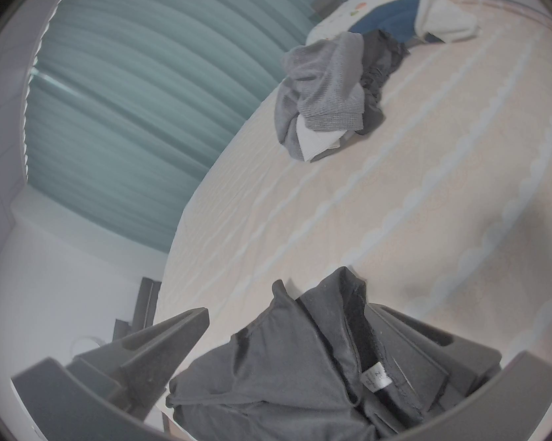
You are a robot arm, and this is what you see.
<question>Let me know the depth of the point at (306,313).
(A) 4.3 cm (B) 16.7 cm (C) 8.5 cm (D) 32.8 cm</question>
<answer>(B)</answer>
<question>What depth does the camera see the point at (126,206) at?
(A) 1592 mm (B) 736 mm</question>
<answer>(A)</answer>
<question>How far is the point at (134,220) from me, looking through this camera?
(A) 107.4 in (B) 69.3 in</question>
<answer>(B)</answer>
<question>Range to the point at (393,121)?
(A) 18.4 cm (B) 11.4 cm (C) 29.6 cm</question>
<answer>(A)</answer>
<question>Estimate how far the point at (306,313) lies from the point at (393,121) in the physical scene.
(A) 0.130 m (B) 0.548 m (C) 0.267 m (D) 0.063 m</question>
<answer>(C)</answer>
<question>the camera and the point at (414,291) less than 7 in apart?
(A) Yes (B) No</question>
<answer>(A)</answer>
